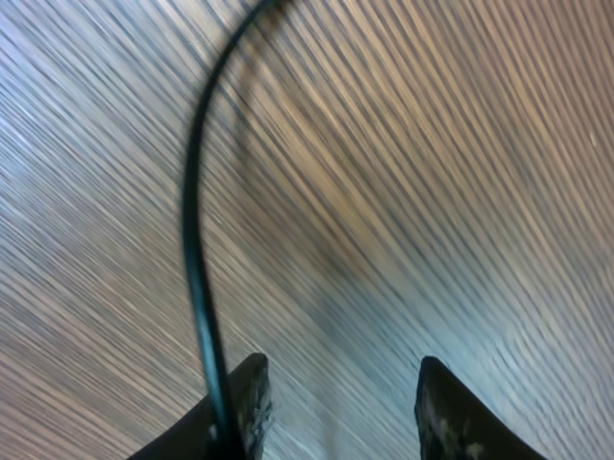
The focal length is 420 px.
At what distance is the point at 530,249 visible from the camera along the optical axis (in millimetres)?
112

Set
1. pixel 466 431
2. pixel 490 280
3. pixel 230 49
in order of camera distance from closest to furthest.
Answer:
pixel 466 431
pixel 230 49
pixel 490 280

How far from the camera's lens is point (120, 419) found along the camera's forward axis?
126mm

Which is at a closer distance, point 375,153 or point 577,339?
point 375,153

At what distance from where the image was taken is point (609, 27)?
3.67 inches

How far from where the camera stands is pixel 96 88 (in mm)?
95

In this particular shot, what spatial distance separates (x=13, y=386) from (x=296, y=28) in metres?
0.120

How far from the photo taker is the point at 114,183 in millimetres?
102

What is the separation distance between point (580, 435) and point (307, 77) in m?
0.152

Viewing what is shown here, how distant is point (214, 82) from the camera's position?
95mm

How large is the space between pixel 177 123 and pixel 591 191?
0.359ft

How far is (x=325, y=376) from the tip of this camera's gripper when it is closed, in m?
0.031

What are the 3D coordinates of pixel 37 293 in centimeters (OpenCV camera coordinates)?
(-6.8, 1.6, 11.1)

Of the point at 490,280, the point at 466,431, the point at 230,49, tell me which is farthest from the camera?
the point at 490,280

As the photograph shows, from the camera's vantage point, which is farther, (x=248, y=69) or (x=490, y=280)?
(x=490, y=280)

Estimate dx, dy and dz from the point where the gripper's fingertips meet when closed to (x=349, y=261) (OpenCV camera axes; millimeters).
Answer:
(3, -26, 17)

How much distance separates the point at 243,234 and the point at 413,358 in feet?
0.208

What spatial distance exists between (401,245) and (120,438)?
0.330ft

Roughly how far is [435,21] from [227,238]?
0.236ft

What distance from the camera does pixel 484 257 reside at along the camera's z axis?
11.3cm

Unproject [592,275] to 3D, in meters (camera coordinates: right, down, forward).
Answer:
(0.086, 0.014, 0.116)

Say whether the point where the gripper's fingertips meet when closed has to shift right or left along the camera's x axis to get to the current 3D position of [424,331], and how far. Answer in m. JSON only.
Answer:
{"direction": "right", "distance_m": 0.026}

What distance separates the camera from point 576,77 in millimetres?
97

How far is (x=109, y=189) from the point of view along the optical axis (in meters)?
0.103

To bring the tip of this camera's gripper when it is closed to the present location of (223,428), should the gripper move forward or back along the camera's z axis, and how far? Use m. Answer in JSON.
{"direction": "back", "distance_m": 0.031}

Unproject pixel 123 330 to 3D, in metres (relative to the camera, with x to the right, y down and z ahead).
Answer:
(-0.049, 0.027, 0.116)

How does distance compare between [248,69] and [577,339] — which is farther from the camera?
[577,339]
